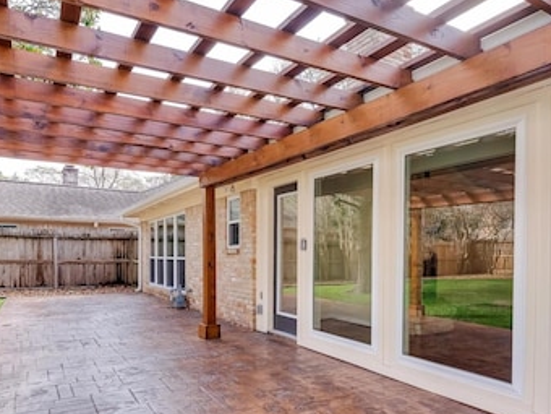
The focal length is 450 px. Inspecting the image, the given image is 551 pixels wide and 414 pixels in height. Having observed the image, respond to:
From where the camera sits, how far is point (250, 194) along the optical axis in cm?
746

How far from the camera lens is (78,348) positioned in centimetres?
584

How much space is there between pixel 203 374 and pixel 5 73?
3.09 m

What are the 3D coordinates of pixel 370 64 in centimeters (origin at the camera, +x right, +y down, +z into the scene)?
(68, -98, 326)

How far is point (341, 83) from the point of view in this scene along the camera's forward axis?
4.00m

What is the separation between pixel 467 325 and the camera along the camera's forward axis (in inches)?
257

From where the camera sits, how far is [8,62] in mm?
3260

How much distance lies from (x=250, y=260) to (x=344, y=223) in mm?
2353

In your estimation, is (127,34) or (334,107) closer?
(127,34)

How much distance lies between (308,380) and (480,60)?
312cm

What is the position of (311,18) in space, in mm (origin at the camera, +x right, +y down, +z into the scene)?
(220, -1054, 2721)

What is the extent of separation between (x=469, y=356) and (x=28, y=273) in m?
13.5

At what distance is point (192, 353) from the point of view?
18.0 feet

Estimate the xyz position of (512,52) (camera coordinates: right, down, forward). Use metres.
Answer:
(1.40, -0.89, 2.69)

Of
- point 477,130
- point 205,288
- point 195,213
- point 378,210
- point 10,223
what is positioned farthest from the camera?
point 10,223

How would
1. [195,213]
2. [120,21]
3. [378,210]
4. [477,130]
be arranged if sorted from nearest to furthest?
1. [120,21]
2. [477,130]
3. [378,210]
4. [195,213]

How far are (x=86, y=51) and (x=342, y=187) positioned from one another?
322 cm

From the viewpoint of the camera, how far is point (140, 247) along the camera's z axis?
47.5 ft

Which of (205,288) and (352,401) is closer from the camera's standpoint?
(352,401)

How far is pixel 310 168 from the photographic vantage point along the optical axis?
5846 mm

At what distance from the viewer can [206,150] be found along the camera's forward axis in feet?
18.4

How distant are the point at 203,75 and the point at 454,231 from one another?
3366 millimetres

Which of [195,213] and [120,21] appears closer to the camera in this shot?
[120,21]
